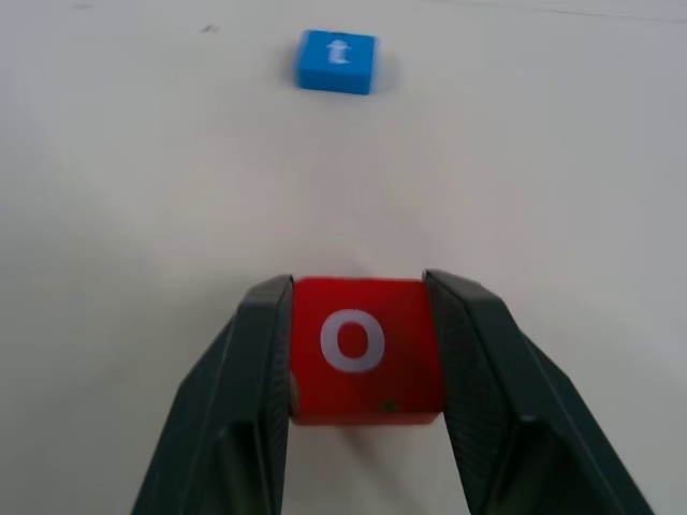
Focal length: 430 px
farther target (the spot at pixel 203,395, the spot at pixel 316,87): the spot at pixel 316,87
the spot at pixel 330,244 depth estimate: 13.3 cm
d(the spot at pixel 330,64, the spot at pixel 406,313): 12.1 cm
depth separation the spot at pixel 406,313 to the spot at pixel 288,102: 7.9 cm
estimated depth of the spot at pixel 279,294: 8.5 cm
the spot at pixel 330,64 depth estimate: 17.4 cm
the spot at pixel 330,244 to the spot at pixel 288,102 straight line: 7.6 cm
